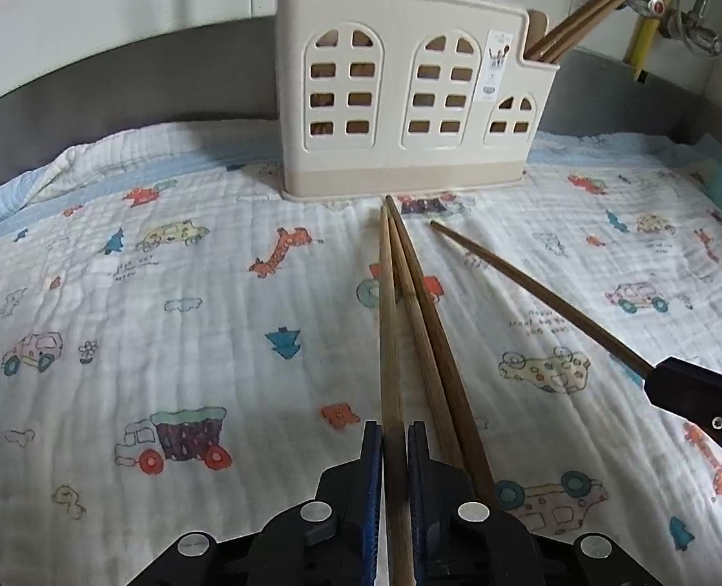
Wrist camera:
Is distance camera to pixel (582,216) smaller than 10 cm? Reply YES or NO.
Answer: NO
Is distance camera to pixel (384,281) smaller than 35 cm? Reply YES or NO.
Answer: YES
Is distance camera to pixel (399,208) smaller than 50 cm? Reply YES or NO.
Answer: YES
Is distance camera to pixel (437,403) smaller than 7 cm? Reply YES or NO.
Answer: NO
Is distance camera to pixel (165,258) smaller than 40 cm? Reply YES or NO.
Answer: YES
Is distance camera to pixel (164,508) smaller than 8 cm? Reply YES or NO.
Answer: NO
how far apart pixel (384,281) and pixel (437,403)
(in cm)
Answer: It's about 6.7 cm.
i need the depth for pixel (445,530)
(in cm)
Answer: About 6.9 cm.
